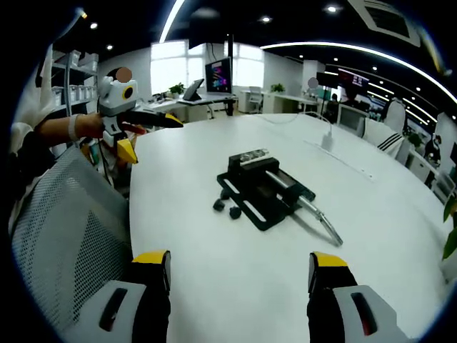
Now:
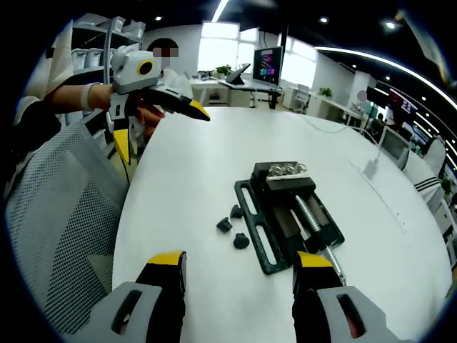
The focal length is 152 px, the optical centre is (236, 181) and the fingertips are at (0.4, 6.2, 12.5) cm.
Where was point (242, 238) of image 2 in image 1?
[235, 209]
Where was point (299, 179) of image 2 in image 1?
[265, 160]
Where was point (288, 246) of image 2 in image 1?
[270, 205]
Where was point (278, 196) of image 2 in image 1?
[252, 174]
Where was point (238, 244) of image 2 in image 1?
[233, 214]
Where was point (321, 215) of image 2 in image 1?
[290, 180]
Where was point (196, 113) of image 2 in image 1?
[172, 123]
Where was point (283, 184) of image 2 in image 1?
[254, 165]
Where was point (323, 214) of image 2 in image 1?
[292, 180]
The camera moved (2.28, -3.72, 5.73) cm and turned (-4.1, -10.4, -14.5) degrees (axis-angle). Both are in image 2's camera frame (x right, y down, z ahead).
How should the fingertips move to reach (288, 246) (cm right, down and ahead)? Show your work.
Same point in image 1: (270, 205)
Lens distortion: too large to triangulate
Depth: about 14.9 cm
Right of the camera: about 5.7 cm
Down from the camera: about 7.1 cm
From the fingertips = (right, down, depth) - fingertips = (5.7, 7.1, 14.9) - (0.4, 6.2, 12.5) = (5.3, 0.9, 2.4) cm
Between the fingers? no
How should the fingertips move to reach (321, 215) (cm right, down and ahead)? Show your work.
Same point in image 1: (290, 180)
Lens distortion: too large to triangulate
Depth: about 18.2 cm
Right of the camera: about 11.7 cm
Down from the camera: about 4.6 cm
From the fingertips = (right, down, depth) - fingertips = (11.7, 4.6, 18.2) - (0.4, 6.2, 12.5) = (11.3, -1.6, 5.7) cm
Between the fingers? no
